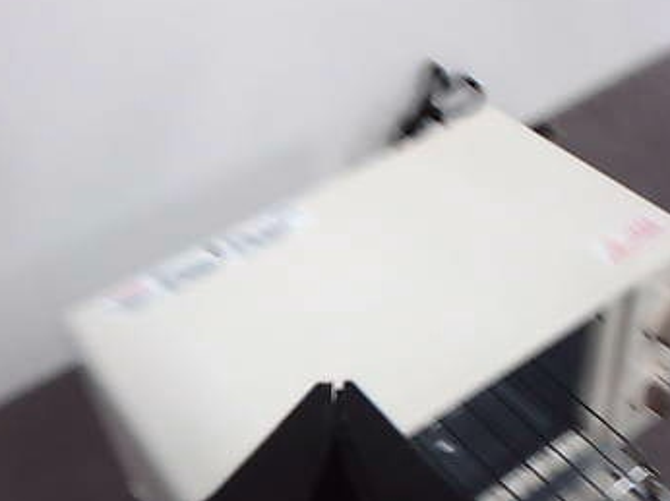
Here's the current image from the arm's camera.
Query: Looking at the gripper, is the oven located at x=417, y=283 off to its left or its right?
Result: right
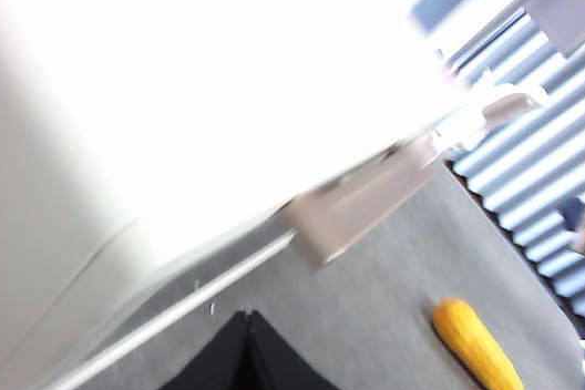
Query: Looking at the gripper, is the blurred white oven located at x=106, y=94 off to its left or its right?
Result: left
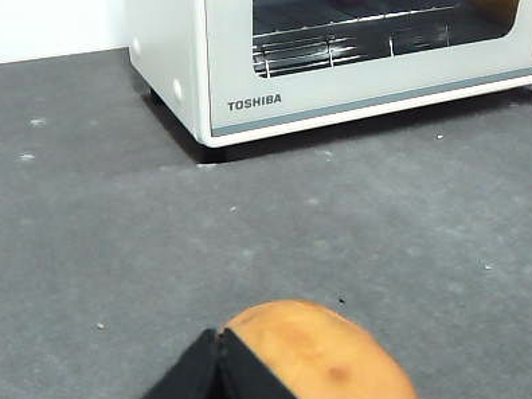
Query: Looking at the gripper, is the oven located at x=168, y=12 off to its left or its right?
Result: left
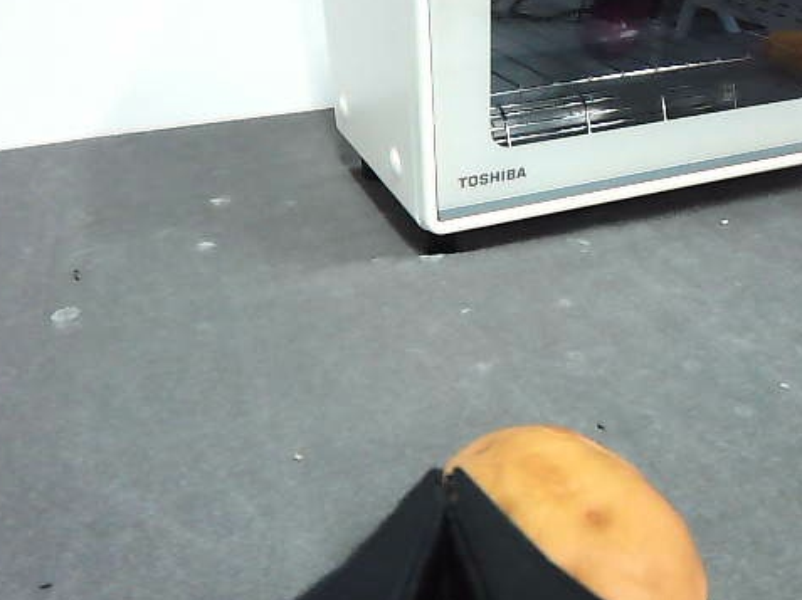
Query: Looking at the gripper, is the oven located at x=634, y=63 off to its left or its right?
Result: right
